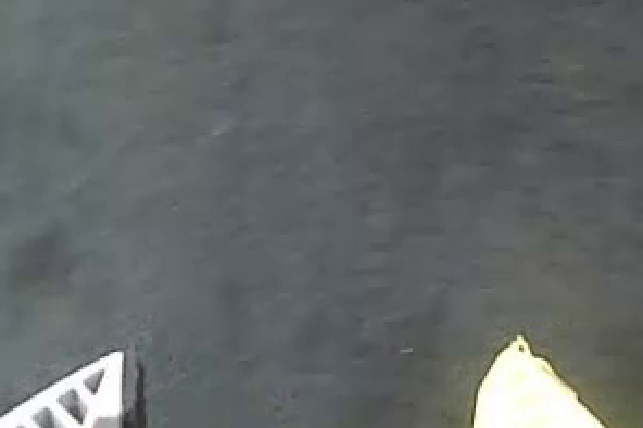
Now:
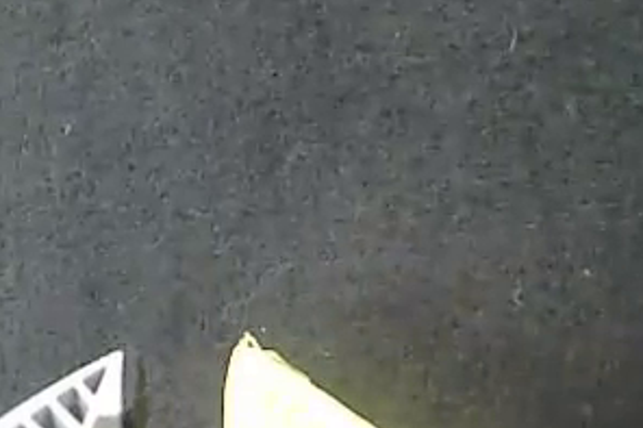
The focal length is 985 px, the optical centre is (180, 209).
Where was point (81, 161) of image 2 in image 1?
[230, 163]
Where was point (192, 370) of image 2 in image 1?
[322, 380]
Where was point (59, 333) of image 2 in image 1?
[194, 332]
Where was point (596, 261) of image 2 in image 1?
out of view
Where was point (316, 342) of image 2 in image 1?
[463, 371]
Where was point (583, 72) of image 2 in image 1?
out of view
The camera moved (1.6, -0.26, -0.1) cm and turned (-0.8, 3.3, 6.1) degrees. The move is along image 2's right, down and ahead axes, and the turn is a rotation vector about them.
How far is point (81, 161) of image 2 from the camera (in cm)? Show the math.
Match in image 1: (230, 163)
Lens distortion: small
With the camera's turn undone = (230, 163) rotated by (0.8, -3.3, -6.1) degrees = (167, 147)
Disparity in x = 167 - 81 = 86 px
Pixels from centre = 167 - 180 = -13 px
Depth = (focal length * move right - pixels from centre * move ahead) / disparity = (985 * 1.6 - (-13) * (-0.1)) / 86 = (1576 - 1.3) / 86 = 1574.7 / 86 = 18.3 cm
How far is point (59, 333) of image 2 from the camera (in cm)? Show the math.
Match in image 1: (194, 332)
Lens distortion: small
With the camera's turn undone = (194, 332) rotated by (0.8, -3.3, -6.1) degrees = (150, 319)
Disparity in x = 150 - 59 = 91 px
Pixels from centre = 150 - 180 = -30 px
Depth = (focal length * move right - pixels from centre * move ahead) / disparity = (985 * 1.6 - (-30) * (-0.1)) / 91 = (1576 - 3) / 91 = 1573 / 91 = 17.3 cm
